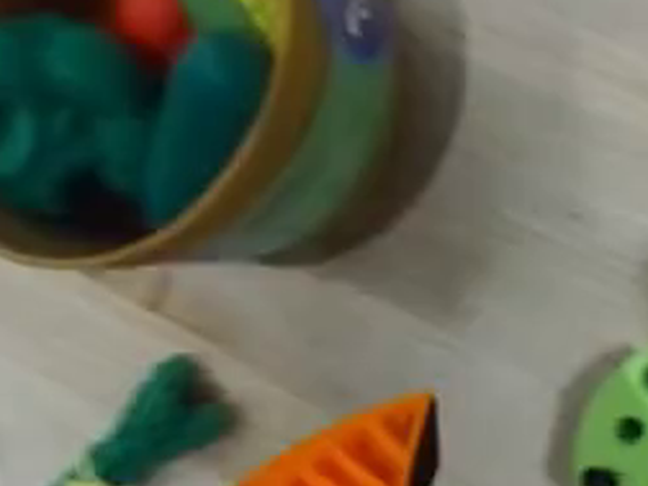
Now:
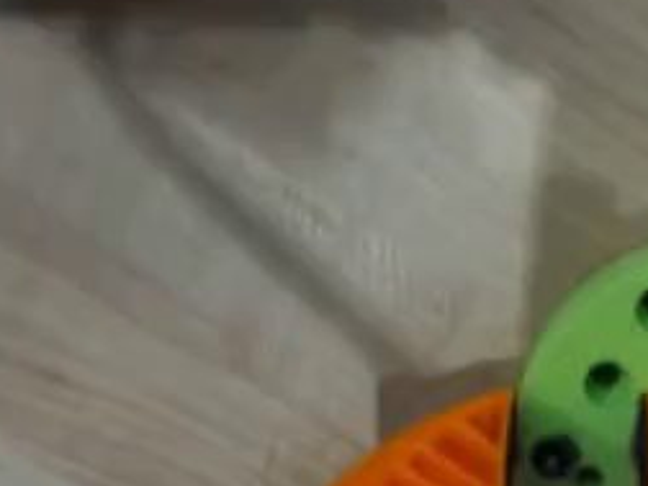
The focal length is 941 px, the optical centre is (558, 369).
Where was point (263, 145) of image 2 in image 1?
[425, 314]
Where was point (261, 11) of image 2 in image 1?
[420, 240]
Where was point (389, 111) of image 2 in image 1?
[493, 285]
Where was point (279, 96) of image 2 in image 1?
[432, 285]
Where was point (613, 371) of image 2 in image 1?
[633, 421]
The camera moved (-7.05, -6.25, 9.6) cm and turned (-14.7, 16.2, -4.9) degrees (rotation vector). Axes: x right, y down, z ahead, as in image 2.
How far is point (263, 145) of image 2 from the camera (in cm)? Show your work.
In image 1: (425, 314)
Lens distortion: small
Without the rotation = (425, 314) rotated by (14.7, -16.2, 4.9) degrees = (135, 19)
Parallax in x = 135 - 263 = -128 px
Pixels from centre = 135 - 558 = -423 px
Depth = (focal length · move right - pixels from centre · move ahead) / parallax = (941 · (-7.05) - (-423) · 9.6) / (-128) = (-6634.05 - (-4060.8)) / (-128) = -2573.25 / (-128) = 20.1 cm
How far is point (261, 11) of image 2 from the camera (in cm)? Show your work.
In image 1: (420, 240)
Lens distortion: small
Without the rotation = (420, 240) rotated by (14.7, -16.2, 4.9) degrees = (129, -73)
Parallax in x = 129 - 261 = -132 px
Pixels from centre = 129 - 558 = -429 px
Depth = (focal length · move right - pixels from centre · move ahead) / parallax = (941 · (-7.05) - (-429) · 9.6) / (-132) = (-6634.05 - (-4118.4)) / (-132) = -2515.65 / (-132) = 19.1 cm
